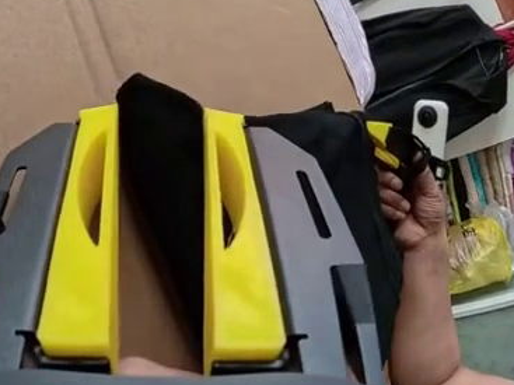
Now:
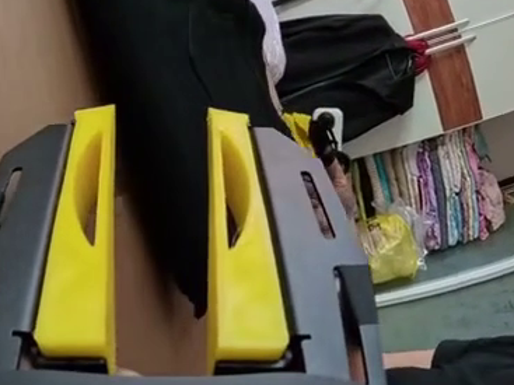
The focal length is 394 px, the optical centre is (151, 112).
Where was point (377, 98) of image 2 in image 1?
[469, 98]
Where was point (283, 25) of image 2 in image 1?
[366, 25]
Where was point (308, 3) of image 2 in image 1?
out of view
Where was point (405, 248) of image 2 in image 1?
[500, 253]
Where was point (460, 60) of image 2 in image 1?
out of view
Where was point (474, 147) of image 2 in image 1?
out of view
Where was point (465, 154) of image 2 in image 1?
out of view
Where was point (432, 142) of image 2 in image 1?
out of view
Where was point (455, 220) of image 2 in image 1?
out of view
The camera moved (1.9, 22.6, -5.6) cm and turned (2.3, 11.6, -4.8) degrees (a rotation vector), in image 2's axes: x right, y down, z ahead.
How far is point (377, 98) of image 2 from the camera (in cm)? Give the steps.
Same point in image 1: (469, 98)
Lens distortion: too large to triangulate
Estimated depth ~ 223.8 cm
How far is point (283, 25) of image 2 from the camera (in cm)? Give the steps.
Same point in image 1: (366, 25)
Lens distortion: too large to triangulate
Estimated depth ~ 253.3 cm
